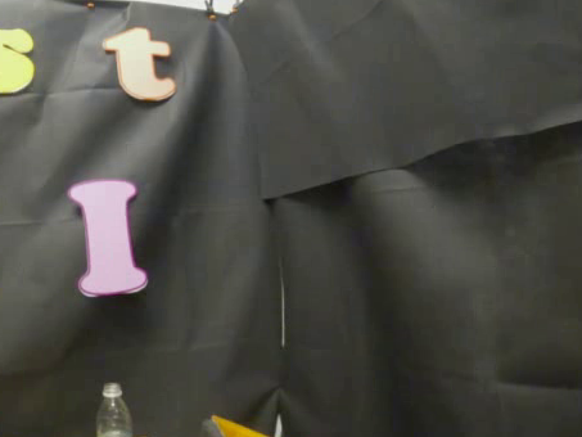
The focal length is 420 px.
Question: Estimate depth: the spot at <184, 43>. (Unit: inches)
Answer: The camera is 47.3 inches from the spot at <184, 43>.

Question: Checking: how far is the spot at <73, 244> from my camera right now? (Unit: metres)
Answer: It's about 0.872 metres away.

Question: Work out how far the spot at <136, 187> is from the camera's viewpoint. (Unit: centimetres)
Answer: 99.4 centimetres.

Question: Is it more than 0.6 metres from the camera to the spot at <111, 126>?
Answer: Yes

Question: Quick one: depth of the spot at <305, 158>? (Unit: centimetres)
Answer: 105.9 centimetres from the camera.

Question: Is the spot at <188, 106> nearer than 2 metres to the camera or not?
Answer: Yes

